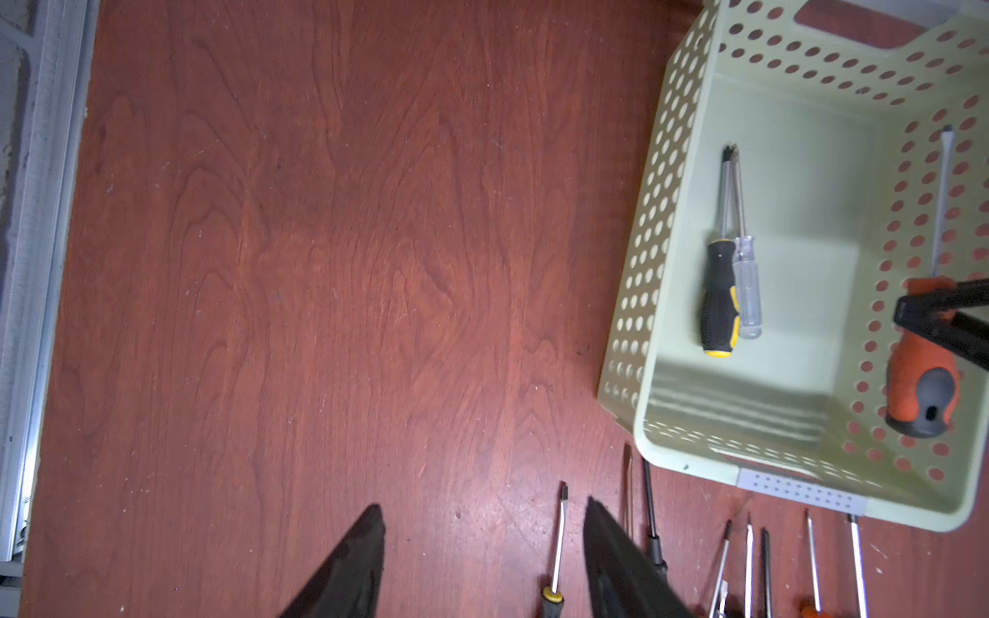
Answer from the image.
(1) What's the approach-axis offset to the screwdriver at (x=719, y=305) from the fingertips, in mm?
Solution: 173 millimetres.
(2) Estimate how far the screwdriver at (x=719, y=305) sits to the left or right of the gripper tips. (Unit: mm)
Solution: 174 millimetres right.
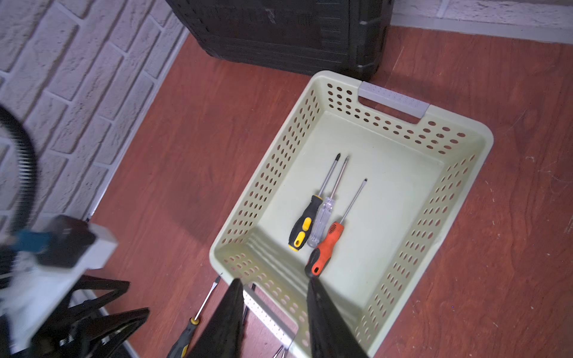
(3) What's the approach-axis offset to the flat-blade screwdriver at (x=325, y=211) from the fingertips, in mm?
Solution: 193 millimetres.
(4) Estimate how far the flat-blade screwdriver at (x=325, y=211) sits to the left or right of the gripper tips. (Unit: mm)
Solution: 69 millimetres right.
